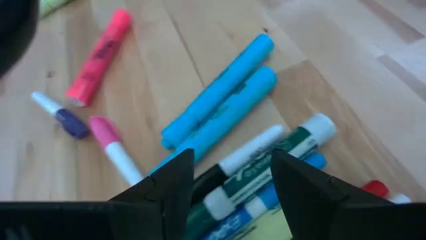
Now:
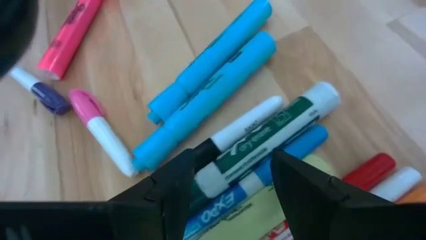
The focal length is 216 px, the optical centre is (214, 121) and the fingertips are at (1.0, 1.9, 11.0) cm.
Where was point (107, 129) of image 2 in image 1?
[123, 153]
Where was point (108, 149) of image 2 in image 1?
[123, 171]
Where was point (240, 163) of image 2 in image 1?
[245, 188]
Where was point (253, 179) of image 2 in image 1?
[258, 203]
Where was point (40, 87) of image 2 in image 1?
[63, 113]
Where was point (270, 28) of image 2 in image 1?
[272, 61]
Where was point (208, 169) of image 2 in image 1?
[215, 192]
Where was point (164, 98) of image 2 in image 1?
[175, 126]
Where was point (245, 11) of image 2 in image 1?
[249, 47]
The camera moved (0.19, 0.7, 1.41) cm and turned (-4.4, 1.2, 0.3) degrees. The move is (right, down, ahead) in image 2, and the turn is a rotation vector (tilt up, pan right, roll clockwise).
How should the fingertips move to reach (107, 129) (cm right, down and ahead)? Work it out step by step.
Match in image 1: (123, 153)
Lens distortion: small
With the camera's turn undone = (123, 153) rotated by (4.4, -1.2, -0.3) degrees = (119, 137)
Parallax in x = 119 - 107 = 12 px
Pixels from centre = 119 - 214 = -95 px
Depth = (focal length * move right - pixels from centre * move ahead) / parallax = (216 * 0.19 - (-95) * 1.41) / 12 = (41.04 - (-133.95)) / 12 = 174.99 / 12 = 14.6 cm
Right of the camera = (x - centre x) * depth / focal length = (107 - 214) * 14.6 / 216 = -7.2 cm
Down from the camera = (y - centre y) * depth / focal length = (129 - 121) * 14.6 / 216 = 0.5 cm
Offset = (right, down, depth) - fingertips = (-7.2, 0.5, 14.6) - (1.0, 1.9, 11.0) = (-8.2, -1.4, 3.6) cm
Between the fingers? no
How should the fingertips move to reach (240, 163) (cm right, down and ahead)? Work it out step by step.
Match in image 1: (245, 188)
Lens distortion: small
With the camera's turn undone = (245, 188) rotated by (4.4, -1.2, -0.3) degrees = (240, 170)
Parallax in y = 170 - 163 = 7 px, too small to triangulate
Estimated depth ~ 11.7 cm
Right of the camera = (x - centre x) * depth / focal length = (240 - 214) * 11.7 / 216 = 1.4 cm
Down from the camera = (y - centre y) * depth / focal length = (163 - 121) * 11.7 / 216 = 2.3 cm
Offset = (right, down, depth) - fingertips = (1.4, 2.3, 11.7) - (1.0, 1.9, 11.0) = (0.4, 0.4, 0.7) cm
Between the fingers? maybe
